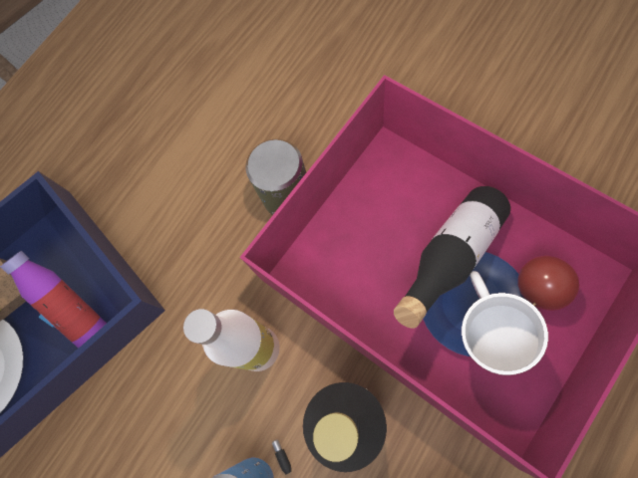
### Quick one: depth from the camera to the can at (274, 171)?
I'd estimate 0.601 meters.

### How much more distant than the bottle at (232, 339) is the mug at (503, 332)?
0.092 meters.

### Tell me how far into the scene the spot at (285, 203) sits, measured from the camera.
It's roughly 0.575 meters from the lens.

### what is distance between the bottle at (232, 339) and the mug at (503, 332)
About 0.320 meters.

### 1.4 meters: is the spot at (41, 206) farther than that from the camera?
No.

